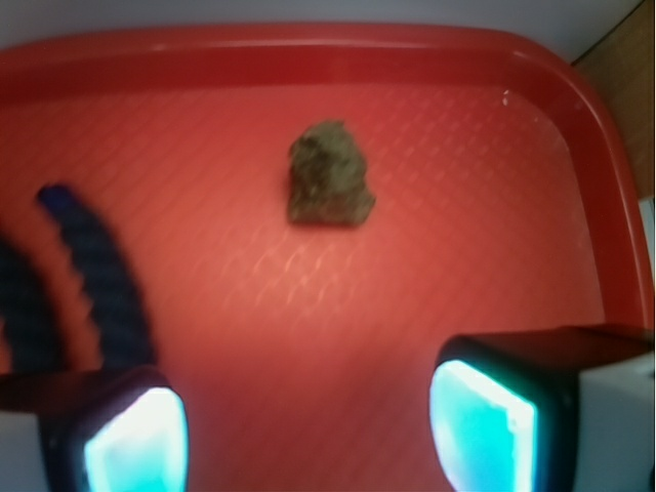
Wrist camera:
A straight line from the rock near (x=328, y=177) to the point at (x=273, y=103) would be 2.2 inches long.
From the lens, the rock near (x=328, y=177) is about 4.2 inches away.
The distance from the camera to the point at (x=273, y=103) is 5.5 inches.
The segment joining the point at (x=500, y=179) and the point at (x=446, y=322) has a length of 2.7 inches.
